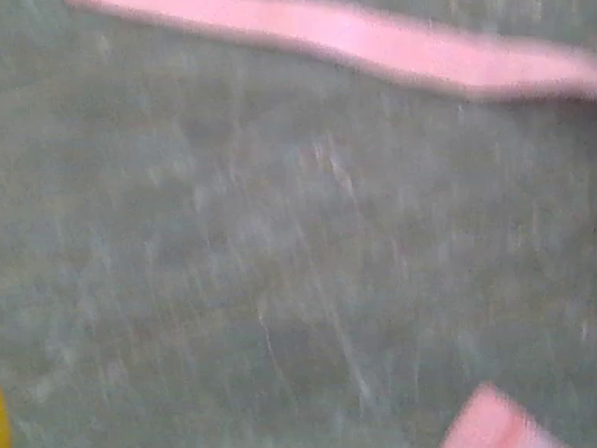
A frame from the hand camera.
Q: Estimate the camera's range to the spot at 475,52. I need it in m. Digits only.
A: 0.221
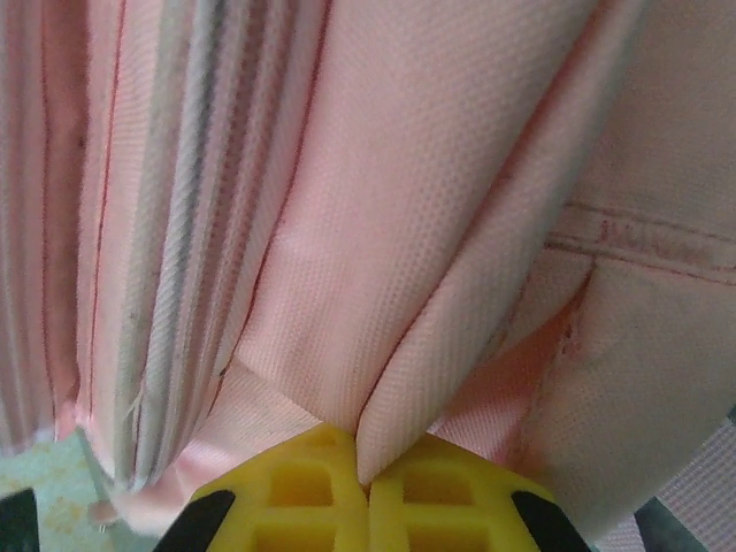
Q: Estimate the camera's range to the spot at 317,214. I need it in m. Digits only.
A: 0.070
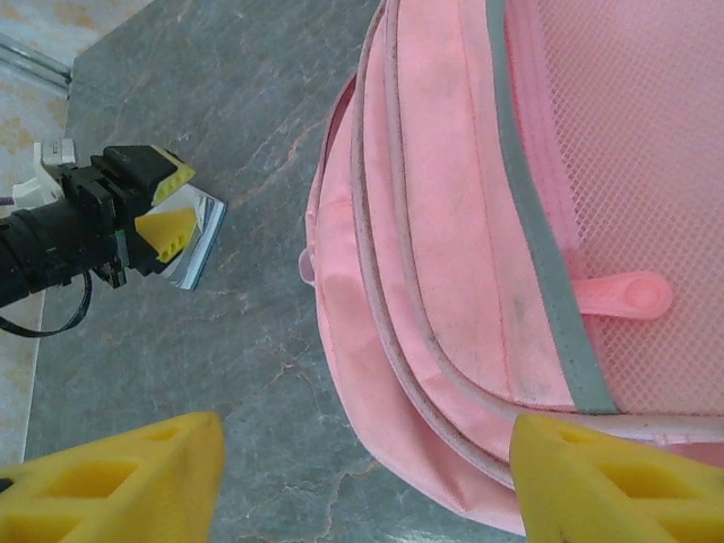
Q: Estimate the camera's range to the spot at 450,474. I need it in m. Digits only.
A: 0.161
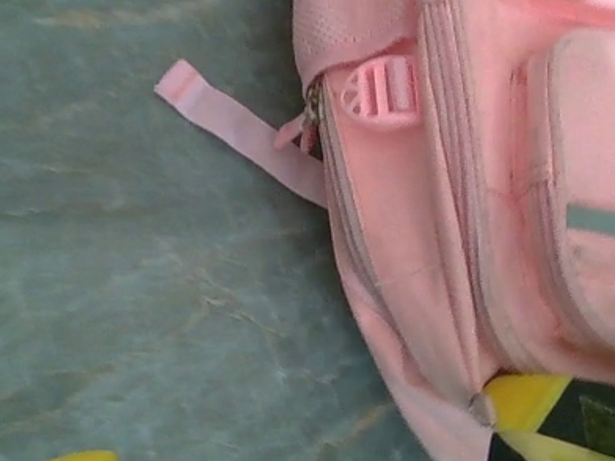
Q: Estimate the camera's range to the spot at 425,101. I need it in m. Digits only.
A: 0.259
